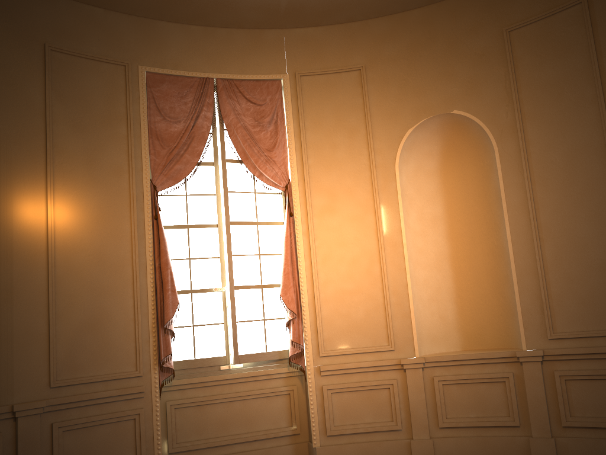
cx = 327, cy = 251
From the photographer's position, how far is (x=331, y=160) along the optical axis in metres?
5.15

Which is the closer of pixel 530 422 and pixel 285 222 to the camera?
pixel 530 422

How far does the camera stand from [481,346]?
5.09 m

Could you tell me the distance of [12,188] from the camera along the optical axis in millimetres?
4041

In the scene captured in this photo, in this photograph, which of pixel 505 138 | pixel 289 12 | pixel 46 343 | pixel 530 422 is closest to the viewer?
pixel 46 343

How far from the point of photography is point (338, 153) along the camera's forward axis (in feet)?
16.9

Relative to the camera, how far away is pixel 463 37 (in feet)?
16.4

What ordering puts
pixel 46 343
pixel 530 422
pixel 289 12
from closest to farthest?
pixel 46 343 → pixel 530 422 → pixel 289 12

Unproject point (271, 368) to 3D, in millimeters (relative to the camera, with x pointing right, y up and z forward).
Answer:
(-528, -1110, 5007)

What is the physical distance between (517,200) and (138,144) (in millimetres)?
3419

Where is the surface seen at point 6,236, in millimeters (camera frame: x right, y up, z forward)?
(-2421, 118, 3958)

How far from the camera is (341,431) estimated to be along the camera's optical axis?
4771 millimetres

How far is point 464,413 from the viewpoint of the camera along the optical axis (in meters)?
4.66

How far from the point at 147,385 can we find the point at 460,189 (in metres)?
3.48

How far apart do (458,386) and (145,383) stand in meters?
2.73

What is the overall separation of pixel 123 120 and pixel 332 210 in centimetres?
206

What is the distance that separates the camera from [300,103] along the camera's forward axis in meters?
5.21

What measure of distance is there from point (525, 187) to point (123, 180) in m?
3.53

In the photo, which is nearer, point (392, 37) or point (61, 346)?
point (61, 346)

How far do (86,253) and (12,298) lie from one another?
0.64 meters

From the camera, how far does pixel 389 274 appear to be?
4.96 metres

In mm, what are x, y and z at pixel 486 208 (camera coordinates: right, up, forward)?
(1551, 417, 5101)

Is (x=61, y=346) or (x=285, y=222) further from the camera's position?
(x=285, y=222)
